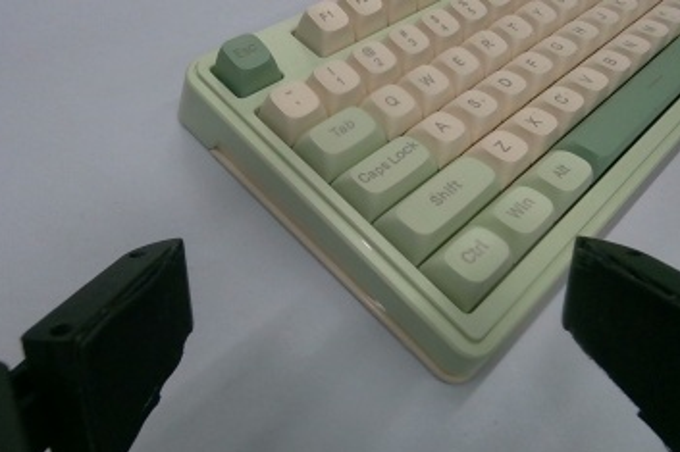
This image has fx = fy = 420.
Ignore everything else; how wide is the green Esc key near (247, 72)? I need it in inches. roughly 0.8 inches
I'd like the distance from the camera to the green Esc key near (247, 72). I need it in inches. roughly 5.6 inches
